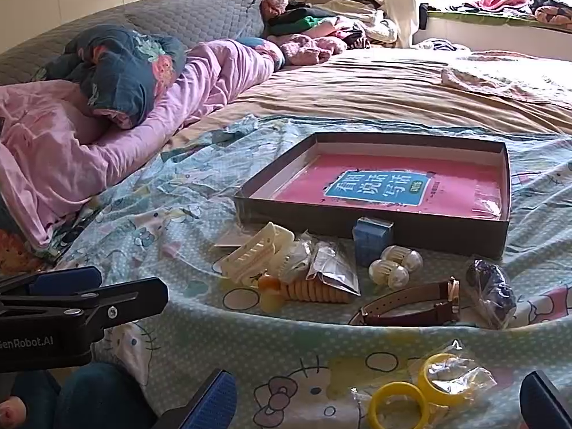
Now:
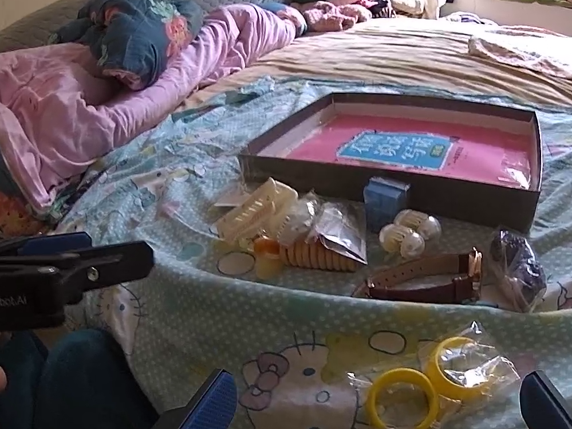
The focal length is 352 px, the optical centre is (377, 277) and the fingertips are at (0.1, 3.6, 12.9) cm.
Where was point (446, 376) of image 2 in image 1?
[434, 386]
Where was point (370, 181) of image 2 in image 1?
[358, 221]
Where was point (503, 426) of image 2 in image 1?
[485, 425]
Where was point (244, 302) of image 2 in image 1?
[254, 333]
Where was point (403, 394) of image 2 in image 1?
[399, 404]
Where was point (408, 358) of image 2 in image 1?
[400, 373]
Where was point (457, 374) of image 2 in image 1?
[443, 384]
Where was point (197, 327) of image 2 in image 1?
[209, 358]
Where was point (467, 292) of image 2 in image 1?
[448, 315]
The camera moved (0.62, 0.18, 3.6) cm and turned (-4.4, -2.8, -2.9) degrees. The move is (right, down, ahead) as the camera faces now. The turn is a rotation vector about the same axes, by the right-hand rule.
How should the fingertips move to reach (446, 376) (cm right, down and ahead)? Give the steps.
In image 1: (434, 386)
Lens distortion: too large to triangulate
Depth ≈ 17.4 cm
Right of the camera ≈ 3.6 cm
Down from the camera ≈ 5.1 cm
Offset = (right, down, depth) - fingertips = (3.6, 5.1, 17.4) - (0.1, 3.6, 12.9) = (3.5, 1.5, 4.5) cm
Between the fingers? no
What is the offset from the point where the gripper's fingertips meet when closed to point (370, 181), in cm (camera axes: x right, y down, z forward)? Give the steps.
In image 1: (358, 221)
Lens distortion: too large to triangulate
Depth ≈ 27.8 cm
Right of the camera ≈ -0.6 cm
Down from the camera ≈ -7.8 cm
Offset = (right, down, depth) - fingertips = (-0.6, -7.8, 27.8) - (0.1, 3.6, 12.9) = (-0.7, -11.4, 14.9) cm
Between the fingers? no
